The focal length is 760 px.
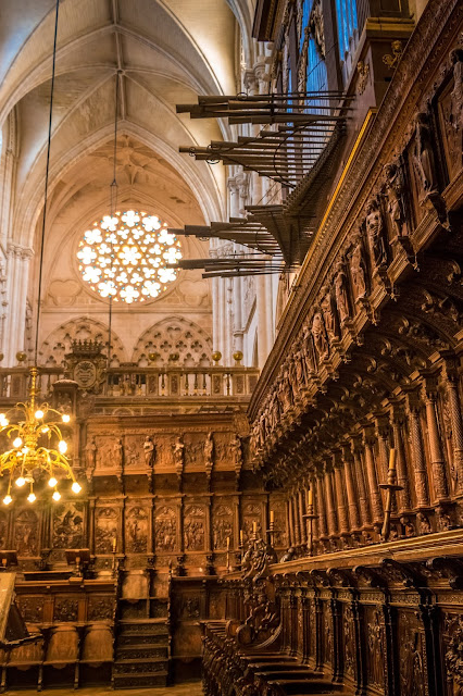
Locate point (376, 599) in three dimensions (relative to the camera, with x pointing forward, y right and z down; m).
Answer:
(4.79, 0.92, 1.59)

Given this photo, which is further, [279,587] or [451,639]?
[279,587]

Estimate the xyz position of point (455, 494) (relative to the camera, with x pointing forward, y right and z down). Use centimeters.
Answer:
(573, 170, 111)

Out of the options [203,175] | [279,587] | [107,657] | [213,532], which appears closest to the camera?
[279,587]

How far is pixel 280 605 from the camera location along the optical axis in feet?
25.9

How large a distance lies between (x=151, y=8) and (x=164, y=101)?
419 cm

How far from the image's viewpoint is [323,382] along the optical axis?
7.27 meters

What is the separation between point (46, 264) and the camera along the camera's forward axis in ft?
100

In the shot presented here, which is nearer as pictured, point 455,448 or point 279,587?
point 455,448

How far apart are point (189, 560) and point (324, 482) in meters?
5.16

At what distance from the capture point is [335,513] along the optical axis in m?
9.47

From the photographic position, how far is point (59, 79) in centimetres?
2597

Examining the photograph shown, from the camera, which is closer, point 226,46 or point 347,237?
point 347,237

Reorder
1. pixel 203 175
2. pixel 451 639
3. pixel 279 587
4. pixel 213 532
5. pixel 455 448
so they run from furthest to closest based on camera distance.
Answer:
pixel 203 175 > pixel 213 532 > pixel 279 587 > pixel 455 448 > pixel 451 639

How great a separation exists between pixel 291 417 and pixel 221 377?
337 inches

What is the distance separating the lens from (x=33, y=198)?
88.9ft

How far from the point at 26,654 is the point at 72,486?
295cm

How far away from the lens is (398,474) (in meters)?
6.88

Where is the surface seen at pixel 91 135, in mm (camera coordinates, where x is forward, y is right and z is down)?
(28141, -5192, -7899)

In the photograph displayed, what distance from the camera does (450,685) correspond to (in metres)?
3.76

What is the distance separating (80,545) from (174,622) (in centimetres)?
315

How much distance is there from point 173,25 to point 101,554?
647 inches

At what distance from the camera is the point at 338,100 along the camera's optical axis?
9.17 metres
